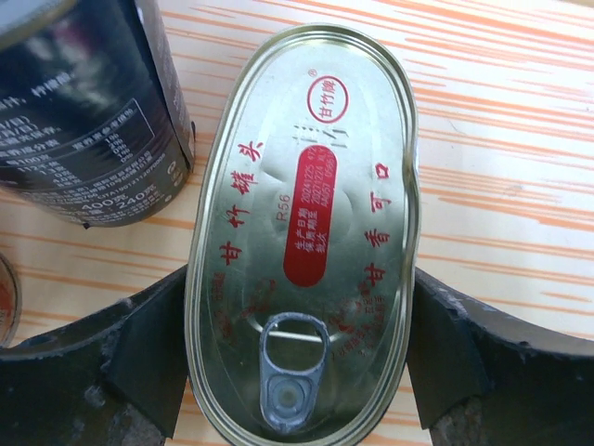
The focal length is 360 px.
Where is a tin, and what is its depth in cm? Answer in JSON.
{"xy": [303, 253], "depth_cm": 11.3}
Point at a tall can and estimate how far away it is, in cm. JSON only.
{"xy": [97, 129], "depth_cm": 8.7}
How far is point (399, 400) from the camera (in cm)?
14.0
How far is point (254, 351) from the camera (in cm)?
10.6
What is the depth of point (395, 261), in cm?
11.5
